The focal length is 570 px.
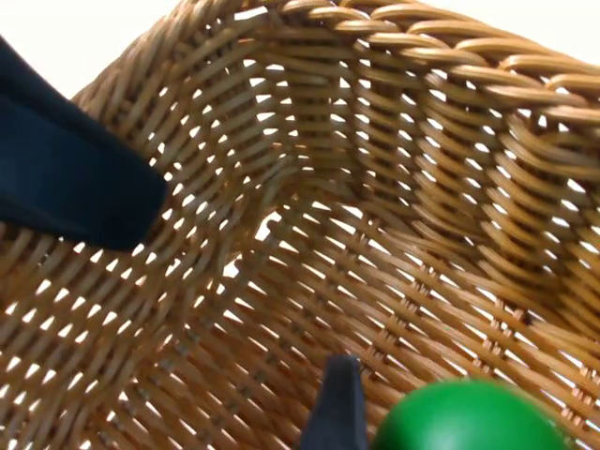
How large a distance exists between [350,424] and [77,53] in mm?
397

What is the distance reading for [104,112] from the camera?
0.141m

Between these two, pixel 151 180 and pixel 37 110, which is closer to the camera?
pixel 37 110

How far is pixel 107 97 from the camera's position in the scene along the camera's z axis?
14.1cm

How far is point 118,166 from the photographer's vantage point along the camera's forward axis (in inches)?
5.56

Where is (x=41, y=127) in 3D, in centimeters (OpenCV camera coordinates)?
(-5.7, -2.5, 12.8)

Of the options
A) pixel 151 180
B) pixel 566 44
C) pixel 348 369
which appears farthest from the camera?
pixel 566 44

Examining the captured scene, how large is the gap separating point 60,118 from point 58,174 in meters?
0.013

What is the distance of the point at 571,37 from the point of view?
38.6 cm

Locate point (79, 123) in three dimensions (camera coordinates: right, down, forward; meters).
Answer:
(-0.050, -0.027, 0.132)

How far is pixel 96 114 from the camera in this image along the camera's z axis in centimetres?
13.9

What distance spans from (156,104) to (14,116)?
39 millimetres

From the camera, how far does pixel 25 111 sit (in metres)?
0.125

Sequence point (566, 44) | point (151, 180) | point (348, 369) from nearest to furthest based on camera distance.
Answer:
point (348, 369) → point (151, 180) → point (566, 44)

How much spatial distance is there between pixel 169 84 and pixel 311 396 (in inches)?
4.42

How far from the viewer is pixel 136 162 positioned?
0.145m

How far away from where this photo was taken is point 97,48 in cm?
41.2

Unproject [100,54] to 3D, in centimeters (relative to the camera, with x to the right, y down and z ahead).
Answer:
(-14.1, -13.3, 41.0)

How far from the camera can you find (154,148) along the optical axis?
0.159 meters

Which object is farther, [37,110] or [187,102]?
[187,102]

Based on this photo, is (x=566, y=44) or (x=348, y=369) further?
(x=566, y=44)

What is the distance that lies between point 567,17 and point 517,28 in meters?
0.035
